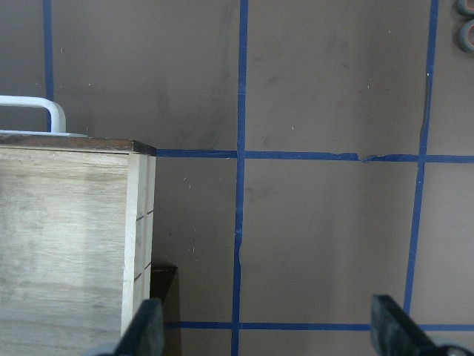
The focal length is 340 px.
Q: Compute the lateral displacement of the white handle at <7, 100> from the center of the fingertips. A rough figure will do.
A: 21 cm left
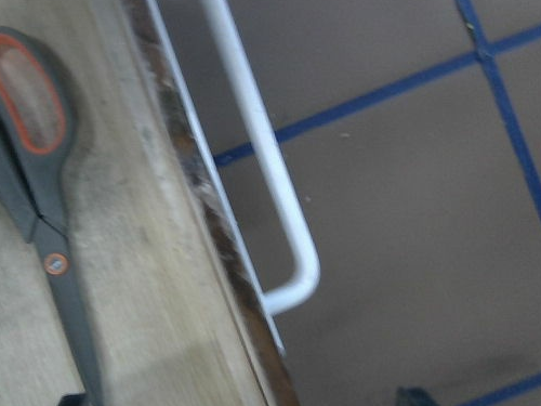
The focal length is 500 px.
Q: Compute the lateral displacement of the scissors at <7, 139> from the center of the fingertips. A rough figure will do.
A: 11 cm left
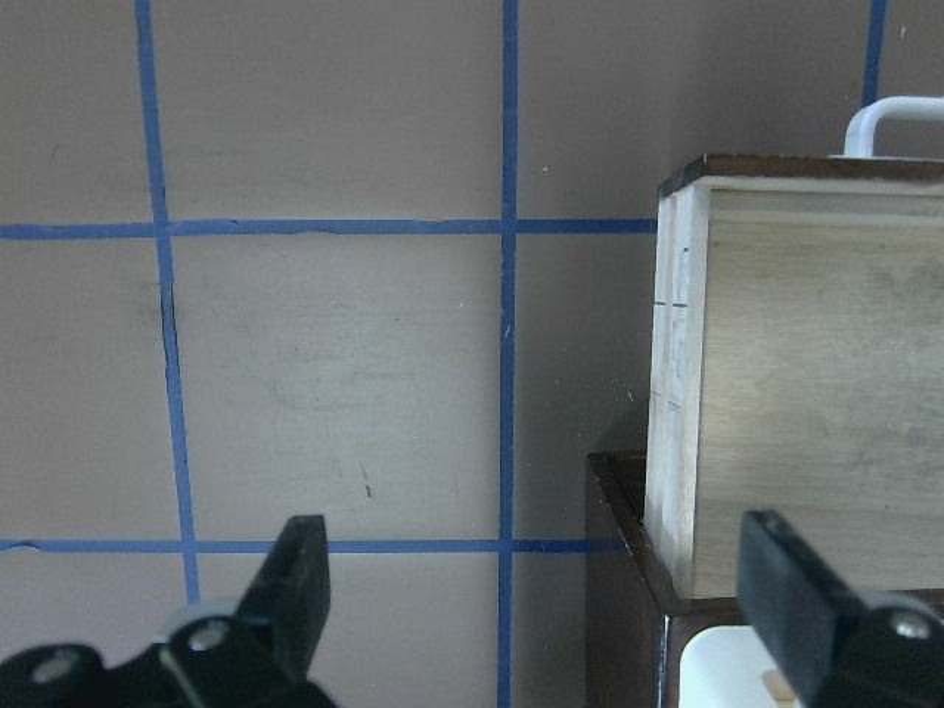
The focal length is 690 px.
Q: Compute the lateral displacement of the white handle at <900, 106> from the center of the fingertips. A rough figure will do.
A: 18 cm right
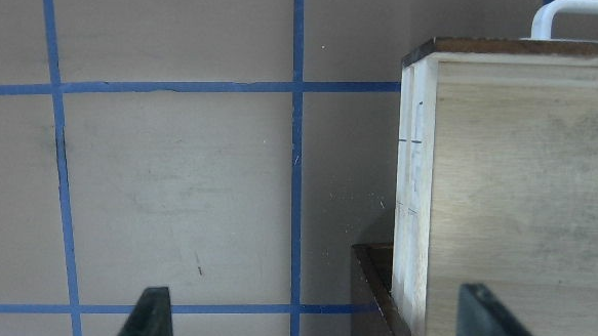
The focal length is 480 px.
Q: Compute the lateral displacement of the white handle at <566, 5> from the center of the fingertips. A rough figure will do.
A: 18 cm right
